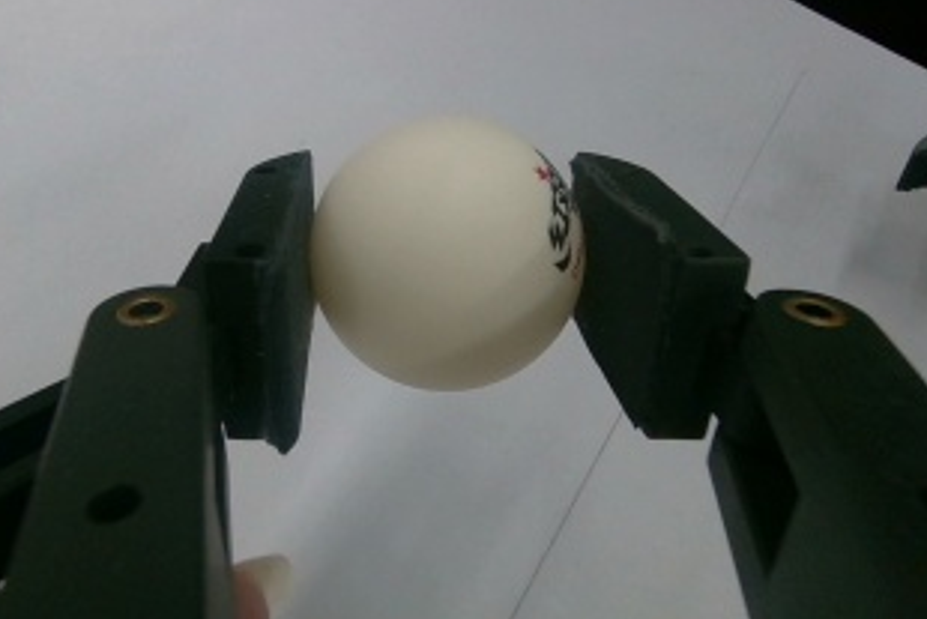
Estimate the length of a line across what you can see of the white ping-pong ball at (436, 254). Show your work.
Physical size: about 4.2 cm
Edge pixels: (312, 254), (587, 254)
Apparent size = 587 - 312 = 275 px
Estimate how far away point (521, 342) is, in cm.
9.5
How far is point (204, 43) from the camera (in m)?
0.257
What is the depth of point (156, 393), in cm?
6.4
